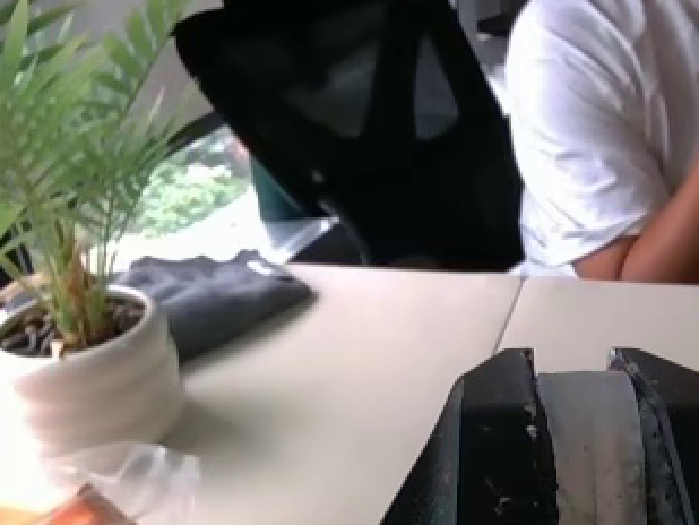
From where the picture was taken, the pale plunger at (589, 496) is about 7.8 centimetres away.
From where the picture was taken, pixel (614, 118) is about 81.9 centimetres away.
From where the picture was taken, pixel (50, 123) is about 43.8 centimetres away.
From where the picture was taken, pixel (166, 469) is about 41.9 centimetres away.
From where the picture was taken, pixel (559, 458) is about 8.1 centimetres away.
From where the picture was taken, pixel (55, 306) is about 50.8 centimetres away.
